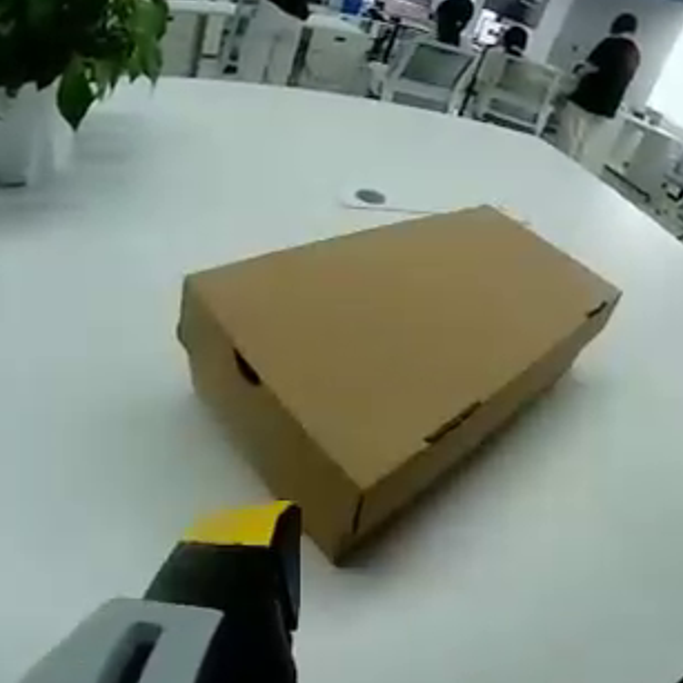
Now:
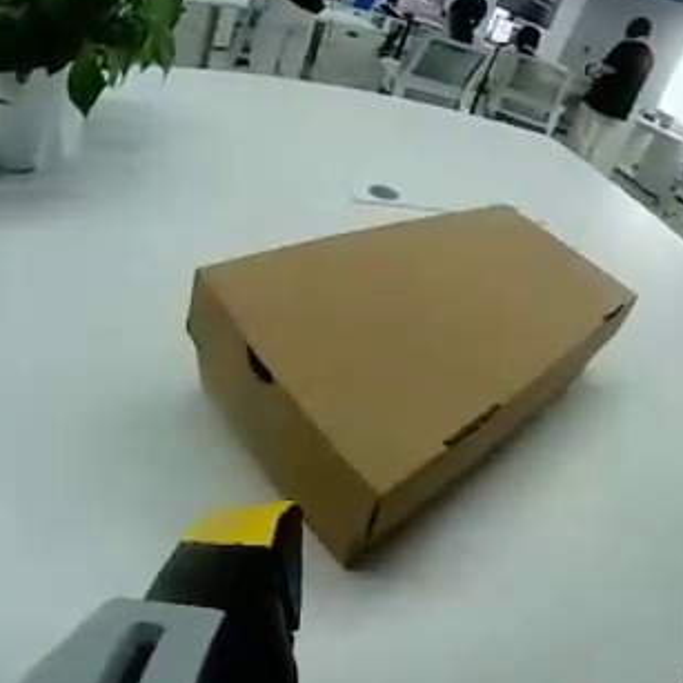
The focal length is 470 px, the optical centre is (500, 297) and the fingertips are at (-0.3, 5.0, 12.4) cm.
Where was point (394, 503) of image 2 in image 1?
[380, 498]
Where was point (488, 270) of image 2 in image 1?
[470, 270]
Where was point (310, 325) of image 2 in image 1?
[294, 328]
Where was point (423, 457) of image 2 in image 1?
[405, 453]
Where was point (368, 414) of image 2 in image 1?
[351, 413]
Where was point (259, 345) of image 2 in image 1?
[245, 349]
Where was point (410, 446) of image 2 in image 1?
[392, 443]
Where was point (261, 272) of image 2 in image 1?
[248, 278]
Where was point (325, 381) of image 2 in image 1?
[311, 383]
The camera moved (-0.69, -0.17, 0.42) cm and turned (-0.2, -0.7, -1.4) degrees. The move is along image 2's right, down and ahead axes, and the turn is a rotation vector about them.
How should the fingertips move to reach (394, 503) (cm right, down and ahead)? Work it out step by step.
In image 1: (380, 498)
Lens distortion: too large to triangulate
Depth by eye ≈ 18.0 cm
Right of the camera ≈ -4.4 cm
Down from the camera ≈ 8.6 cm
Offset = (right, down, depth) - fingertips = (-4.4, 8.6, 18.0) - (-0.3, 5.0, 12.4) = (-4.1, 3.6, 5.6) cm
Between the fingers? no
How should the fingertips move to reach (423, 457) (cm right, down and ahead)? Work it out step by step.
In image 1: (405, 453)
Lens distortion: too large to triangulate
Depth by eye ≈ 17.9 cm
Right of the camera ≈ -3.1 cm
Down from the camera ≈ 6.4 cm
Offset = (right, down, depth) - fingertips = (-3.1, 6.4, 17.9) - (-0.3, 5.0, 12.4) = (-2.8, 1.4, 5.5) cm
Between the fingers? no
